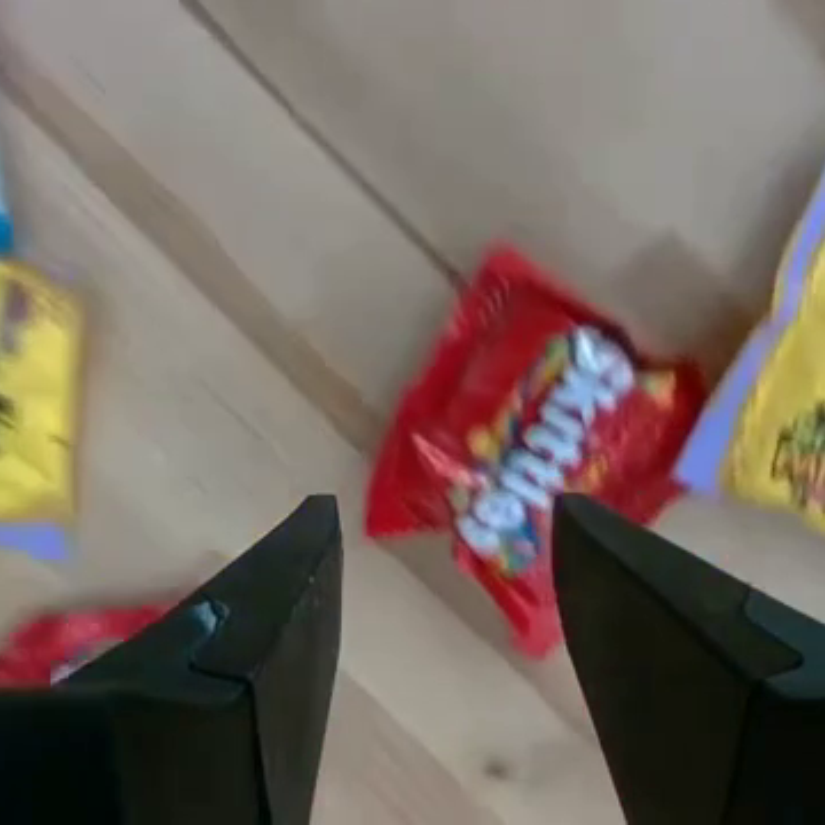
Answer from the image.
Question: If the red packet near (544, 413) were pushed to the right in the image, would it end up nearer the photo's centre?
Answer: no

Question: If I push the red packet near (544, 413) from its left side, will it move toward the centre or away from the centre of the photo?
Answer: away from the centre

